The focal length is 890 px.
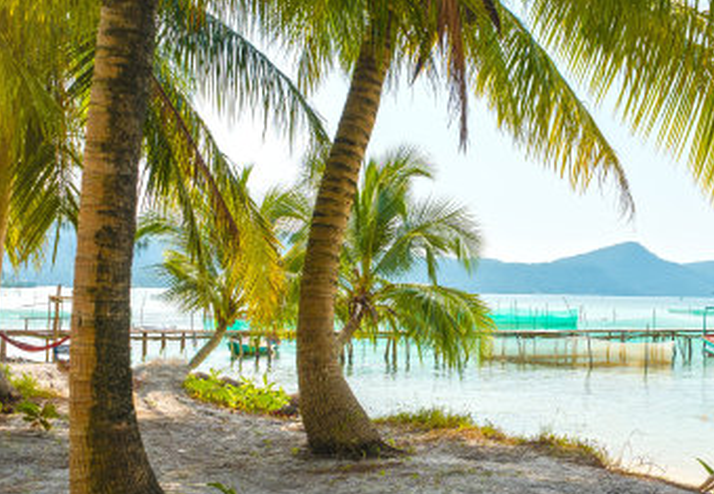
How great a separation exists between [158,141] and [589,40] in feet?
15.2

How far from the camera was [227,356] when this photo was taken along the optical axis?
1644 inches

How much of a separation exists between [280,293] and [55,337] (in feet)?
49.7

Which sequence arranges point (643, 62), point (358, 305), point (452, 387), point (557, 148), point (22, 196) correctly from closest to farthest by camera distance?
point (643, 62), point (557, 148), point (22, 196), point (358, 305), point (452, 387)

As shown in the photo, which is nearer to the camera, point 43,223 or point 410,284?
point 43,223

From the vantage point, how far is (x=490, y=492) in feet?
21.5

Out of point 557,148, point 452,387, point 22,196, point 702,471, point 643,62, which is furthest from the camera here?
point 452,387

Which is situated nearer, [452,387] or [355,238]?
[355,238]

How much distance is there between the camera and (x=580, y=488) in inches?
268

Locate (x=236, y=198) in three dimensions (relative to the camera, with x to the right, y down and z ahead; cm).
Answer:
(-141, -56, 1065)

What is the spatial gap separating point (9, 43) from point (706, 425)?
17618 millimetres

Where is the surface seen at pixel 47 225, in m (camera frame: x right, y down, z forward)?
(-3.84, -0.25, 11.39)

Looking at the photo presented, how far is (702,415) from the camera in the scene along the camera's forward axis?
23.1 meters

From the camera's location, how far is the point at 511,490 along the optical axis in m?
6.63

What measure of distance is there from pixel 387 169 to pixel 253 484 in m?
10.3

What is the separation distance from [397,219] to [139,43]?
40.3 ft

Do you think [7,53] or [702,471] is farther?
[702,471]

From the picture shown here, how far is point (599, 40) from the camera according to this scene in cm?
728

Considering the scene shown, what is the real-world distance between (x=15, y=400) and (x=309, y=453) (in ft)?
15.3

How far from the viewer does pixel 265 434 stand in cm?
1006

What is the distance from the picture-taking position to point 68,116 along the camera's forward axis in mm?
11098

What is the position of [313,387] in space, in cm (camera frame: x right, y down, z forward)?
(-39, 129, 811)

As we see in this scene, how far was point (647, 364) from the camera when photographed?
43.0 meters
